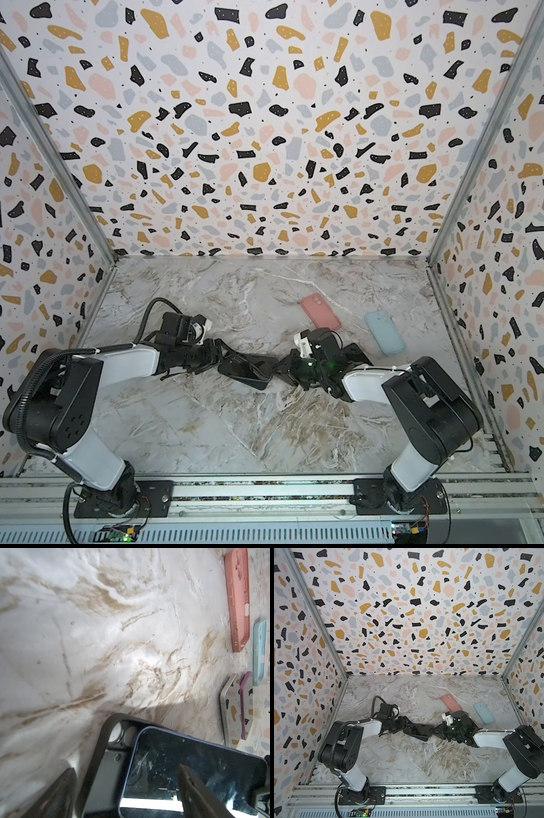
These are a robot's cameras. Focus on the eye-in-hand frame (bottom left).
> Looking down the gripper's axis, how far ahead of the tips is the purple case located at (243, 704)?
0.203 m.
